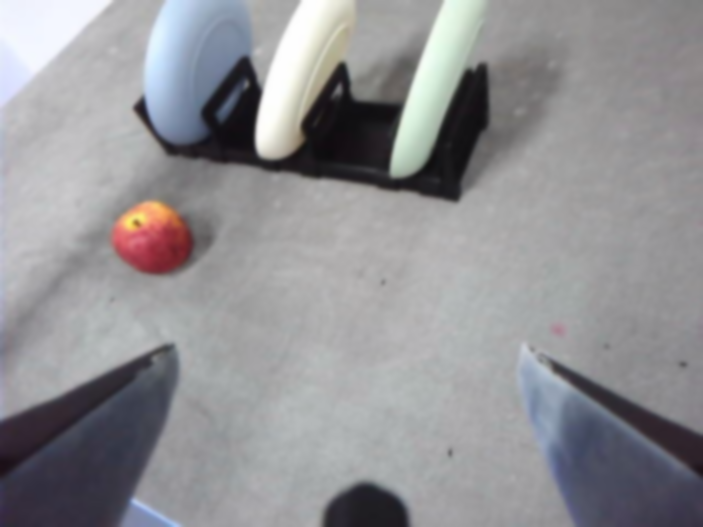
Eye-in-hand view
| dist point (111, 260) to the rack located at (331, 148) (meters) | 0.284 |
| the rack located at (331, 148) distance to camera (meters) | 0.579 |
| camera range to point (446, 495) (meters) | 0.363 |
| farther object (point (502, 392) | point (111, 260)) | point (111, 260) |
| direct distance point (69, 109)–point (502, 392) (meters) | 0.762 |
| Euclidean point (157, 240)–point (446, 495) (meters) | 0.355 |
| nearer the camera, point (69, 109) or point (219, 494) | point (219, 494) |
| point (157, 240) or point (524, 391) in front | point (524, 391) |
